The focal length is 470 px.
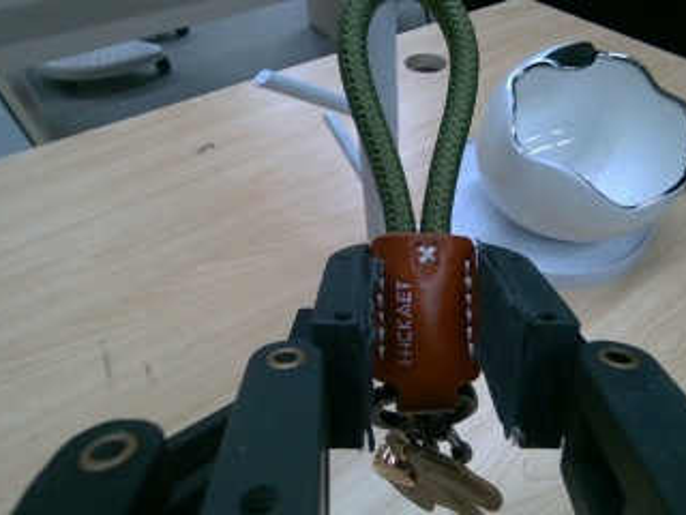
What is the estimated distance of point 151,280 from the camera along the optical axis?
0.337m

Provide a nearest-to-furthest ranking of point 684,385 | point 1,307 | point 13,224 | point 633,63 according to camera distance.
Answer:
point 684,385 → point 633,63 → point 1,307 → point 13,224

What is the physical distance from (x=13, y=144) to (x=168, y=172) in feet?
3.948

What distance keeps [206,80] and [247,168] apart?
1.672 meters

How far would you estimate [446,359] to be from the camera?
92mm

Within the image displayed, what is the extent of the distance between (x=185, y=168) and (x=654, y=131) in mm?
371

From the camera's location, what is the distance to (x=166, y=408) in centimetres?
26.9

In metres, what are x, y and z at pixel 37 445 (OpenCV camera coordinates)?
(-0.164, 0.101, 0.261)

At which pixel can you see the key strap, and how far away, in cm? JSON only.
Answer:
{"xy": [410, 140], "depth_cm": 42.9}

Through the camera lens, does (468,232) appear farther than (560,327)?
Yes

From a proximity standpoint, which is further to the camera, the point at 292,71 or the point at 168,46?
the point at 168,46

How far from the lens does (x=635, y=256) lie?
302 millimetres

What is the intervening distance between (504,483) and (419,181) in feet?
0.796

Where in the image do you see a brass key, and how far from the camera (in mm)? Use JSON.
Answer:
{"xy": [427, 479], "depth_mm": 97}

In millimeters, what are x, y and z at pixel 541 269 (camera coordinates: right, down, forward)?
(133, 8, 301)

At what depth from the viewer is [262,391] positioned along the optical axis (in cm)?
6.4

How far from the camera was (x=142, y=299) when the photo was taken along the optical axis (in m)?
0.325

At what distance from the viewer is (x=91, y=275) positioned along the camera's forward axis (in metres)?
0.344

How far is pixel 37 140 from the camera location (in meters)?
1.392
